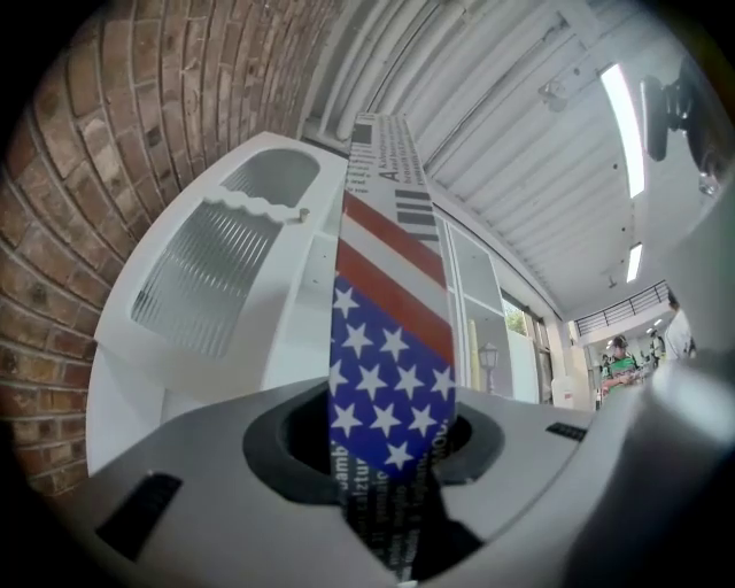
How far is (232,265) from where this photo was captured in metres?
0.227

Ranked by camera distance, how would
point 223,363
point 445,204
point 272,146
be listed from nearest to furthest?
point 223,363 → point 272,146 → point 445,204

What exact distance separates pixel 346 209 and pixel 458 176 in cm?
174.6

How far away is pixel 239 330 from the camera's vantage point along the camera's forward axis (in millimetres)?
193

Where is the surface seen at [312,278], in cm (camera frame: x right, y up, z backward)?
(-15.4, 4.2, -46.2)

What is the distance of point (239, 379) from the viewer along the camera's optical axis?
0.171 m

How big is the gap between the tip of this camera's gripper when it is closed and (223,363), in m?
0.201

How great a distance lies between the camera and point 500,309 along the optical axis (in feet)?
1.837

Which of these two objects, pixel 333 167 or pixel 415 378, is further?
pixel 333 167

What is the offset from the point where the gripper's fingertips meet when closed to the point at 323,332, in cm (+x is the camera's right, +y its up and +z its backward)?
(-14.1, -6.0, -37.8)

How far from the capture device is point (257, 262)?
24.3cm

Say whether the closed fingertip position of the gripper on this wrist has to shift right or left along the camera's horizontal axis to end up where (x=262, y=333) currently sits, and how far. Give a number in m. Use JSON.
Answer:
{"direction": "left", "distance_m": 0.148}

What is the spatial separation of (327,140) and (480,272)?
1125 millimetres

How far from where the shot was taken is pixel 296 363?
42.4 cm

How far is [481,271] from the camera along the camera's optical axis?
681 millimetres

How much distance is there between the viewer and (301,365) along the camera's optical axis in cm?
42.7

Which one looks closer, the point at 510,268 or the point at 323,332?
the point at 323,332

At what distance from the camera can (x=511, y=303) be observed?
7.431 feet

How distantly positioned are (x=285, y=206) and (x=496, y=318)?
73.6 cm

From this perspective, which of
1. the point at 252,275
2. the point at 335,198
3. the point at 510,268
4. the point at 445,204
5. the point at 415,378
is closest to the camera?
the point at 415,378

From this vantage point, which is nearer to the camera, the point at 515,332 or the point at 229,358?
the point at 229,358

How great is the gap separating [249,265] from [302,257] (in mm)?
85

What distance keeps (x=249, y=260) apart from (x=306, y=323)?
0.895ft

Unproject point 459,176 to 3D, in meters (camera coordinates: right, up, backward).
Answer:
(0.808, 1.045, -1.264)

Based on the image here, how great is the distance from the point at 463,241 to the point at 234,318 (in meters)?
0.768

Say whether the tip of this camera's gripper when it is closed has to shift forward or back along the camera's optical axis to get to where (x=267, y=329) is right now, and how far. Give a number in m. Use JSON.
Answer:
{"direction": "forward", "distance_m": 0.100}

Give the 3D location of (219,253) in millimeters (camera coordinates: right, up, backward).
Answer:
(-238, 65, -223)
